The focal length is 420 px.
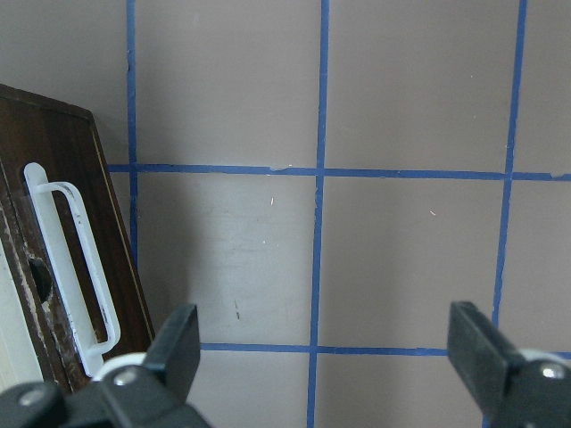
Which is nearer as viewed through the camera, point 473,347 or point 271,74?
point 473,347

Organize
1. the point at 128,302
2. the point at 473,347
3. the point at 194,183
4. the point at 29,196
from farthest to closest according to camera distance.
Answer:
the point at 194,183 → the point at 128,302 → the point at 29,196 → the point at 473,347

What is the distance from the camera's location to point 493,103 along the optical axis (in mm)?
514

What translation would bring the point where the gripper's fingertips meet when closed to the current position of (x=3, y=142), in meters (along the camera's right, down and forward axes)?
(-0.251, -0.097, 0.185)

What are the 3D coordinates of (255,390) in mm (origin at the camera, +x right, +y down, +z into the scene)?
(-50, 239, 558)

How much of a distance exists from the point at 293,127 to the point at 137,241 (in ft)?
0.80

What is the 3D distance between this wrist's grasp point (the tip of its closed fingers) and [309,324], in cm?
40.3

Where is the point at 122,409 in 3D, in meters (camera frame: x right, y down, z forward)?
(-0.036, 0.042, 0.088)

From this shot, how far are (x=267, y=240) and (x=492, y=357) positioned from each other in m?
0.43

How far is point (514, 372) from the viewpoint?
10.7cm

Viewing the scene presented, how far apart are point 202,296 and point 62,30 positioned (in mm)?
370

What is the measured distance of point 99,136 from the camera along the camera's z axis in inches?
20.37

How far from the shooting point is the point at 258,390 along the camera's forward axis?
0.56m

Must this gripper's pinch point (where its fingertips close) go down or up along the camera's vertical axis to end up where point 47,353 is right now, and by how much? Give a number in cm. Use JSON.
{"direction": "down", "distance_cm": 7.5}

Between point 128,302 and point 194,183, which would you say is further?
point 194,183

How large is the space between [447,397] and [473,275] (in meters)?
0.17

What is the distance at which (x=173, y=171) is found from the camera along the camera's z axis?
20.64 inches

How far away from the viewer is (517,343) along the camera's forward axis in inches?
21.63

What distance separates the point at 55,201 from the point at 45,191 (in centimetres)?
3.5

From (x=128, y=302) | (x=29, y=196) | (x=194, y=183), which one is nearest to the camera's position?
(x=29, y=196)

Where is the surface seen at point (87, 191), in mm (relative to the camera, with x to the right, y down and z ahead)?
(-227, -23, 462)

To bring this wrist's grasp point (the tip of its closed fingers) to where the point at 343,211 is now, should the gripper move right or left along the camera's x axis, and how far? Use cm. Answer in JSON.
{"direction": "right", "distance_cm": 5.3}

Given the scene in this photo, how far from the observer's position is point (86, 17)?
0.50 meters

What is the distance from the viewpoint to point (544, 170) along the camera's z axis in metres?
0.52

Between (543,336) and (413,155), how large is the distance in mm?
297

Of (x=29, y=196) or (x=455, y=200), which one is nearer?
(x=29, y=196)

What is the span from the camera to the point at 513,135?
518 mm
